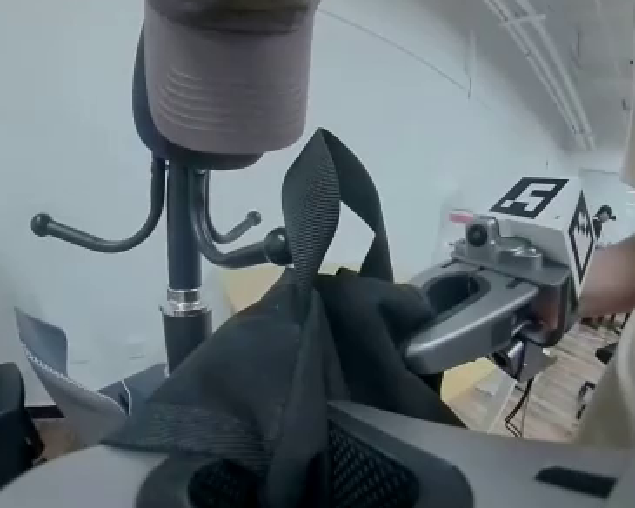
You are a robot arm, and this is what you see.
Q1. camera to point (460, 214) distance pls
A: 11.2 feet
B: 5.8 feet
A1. B

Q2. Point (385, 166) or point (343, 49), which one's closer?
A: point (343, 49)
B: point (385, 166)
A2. A

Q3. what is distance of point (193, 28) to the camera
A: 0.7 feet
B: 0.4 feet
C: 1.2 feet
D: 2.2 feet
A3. B

